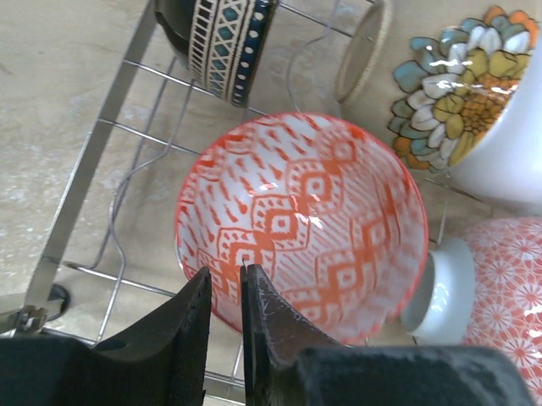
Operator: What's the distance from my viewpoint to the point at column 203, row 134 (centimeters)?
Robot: I'd estimate 26.7 cm.
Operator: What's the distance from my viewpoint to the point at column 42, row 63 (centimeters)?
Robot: I'd estimate 24.4 cm.
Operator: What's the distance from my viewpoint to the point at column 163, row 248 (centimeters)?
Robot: I'd estimate 24.6 cm.
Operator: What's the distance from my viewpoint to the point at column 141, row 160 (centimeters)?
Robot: I'd estimate 25.2 cm.
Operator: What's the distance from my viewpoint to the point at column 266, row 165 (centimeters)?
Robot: I'd estimate 18.0 cm.
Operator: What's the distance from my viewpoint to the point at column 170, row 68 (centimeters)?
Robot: I'd estimate 26.8 cm.
